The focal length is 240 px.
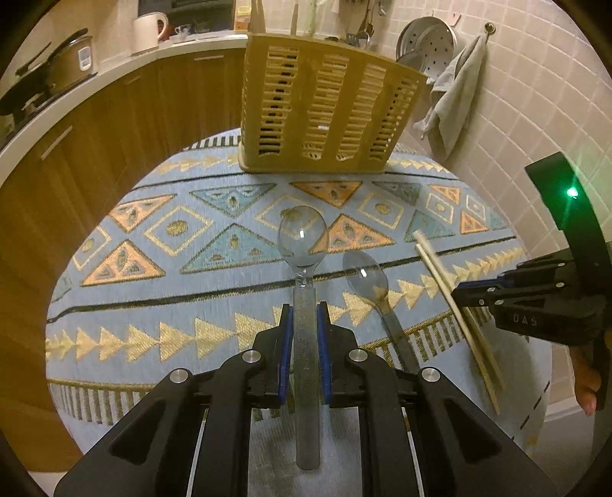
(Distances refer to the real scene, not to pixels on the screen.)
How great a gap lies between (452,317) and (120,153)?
3.334ft

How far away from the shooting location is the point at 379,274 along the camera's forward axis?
7.70 inches

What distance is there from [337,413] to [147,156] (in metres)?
1.175

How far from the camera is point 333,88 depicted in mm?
176

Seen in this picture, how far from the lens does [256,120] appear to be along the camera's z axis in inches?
7.62

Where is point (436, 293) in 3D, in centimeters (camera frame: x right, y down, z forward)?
(12.3, 3.7, 19.6)

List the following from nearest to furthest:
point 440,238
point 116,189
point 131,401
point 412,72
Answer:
point 131,401 → point 412,72 → point 440,238 → point 116,189

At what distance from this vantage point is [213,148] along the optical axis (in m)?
0.257

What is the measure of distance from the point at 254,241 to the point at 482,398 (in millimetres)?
255

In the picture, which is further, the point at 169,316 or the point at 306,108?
the point at 306,108

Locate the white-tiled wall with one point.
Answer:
(516,114)

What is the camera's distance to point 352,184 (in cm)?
26.2

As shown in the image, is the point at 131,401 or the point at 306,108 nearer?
the point at 131,401

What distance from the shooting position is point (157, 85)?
29.77 inches

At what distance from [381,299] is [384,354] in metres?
0.045

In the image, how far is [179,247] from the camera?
173mm

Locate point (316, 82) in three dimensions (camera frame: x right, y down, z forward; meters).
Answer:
(0.009, -0.152, 0.168)

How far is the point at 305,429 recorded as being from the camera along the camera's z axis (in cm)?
9.1
